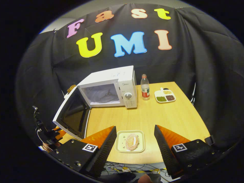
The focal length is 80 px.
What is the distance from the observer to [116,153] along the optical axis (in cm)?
29.1

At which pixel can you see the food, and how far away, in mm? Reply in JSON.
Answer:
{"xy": [132, 141], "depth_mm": 333}

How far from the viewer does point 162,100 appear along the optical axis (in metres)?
0.53

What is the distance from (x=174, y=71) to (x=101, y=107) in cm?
80.8

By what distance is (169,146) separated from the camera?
0.06m

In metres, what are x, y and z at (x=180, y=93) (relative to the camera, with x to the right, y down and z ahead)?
(0.479, 0.018, 0.539)

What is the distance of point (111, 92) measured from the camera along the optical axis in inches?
25.28

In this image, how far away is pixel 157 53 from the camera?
0.65 meters

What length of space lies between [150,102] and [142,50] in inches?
21.63

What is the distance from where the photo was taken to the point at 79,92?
1.789ft

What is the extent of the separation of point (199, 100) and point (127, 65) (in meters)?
0.84

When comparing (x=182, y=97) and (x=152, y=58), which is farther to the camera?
(x=152, y=58)

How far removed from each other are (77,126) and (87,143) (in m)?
0.43

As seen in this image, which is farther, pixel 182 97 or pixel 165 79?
pixel 165 79

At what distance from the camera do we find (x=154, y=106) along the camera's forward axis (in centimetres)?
52.1

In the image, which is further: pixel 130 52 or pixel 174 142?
pixel 130 52

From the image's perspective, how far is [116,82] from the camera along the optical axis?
1.558 ft

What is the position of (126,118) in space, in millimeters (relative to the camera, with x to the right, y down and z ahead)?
(27, 197, 486)
